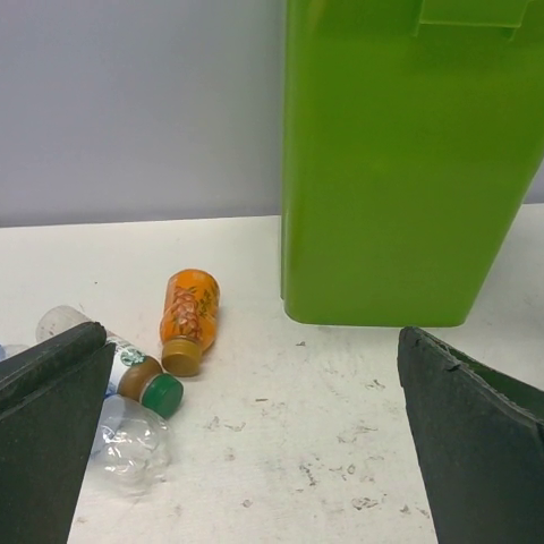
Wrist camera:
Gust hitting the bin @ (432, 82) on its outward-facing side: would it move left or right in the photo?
left
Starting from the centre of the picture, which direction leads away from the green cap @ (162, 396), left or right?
right
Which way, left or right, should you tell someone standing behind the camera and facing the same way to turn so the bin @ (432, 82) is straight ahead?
right
